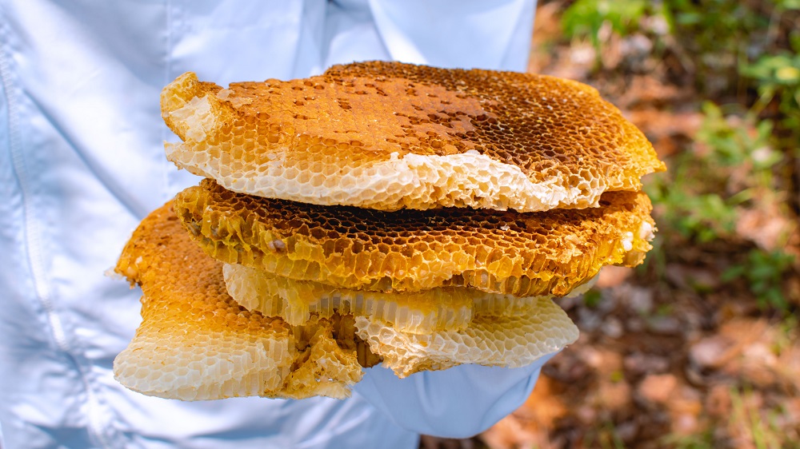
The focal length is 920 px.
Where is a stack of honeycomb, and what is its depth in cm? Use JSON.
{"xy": [378, 226], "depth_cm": 41.2}
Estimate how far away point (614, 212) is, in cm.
44.2
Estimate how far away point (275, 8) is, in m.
0.604
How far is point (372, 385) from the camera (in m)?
0.518
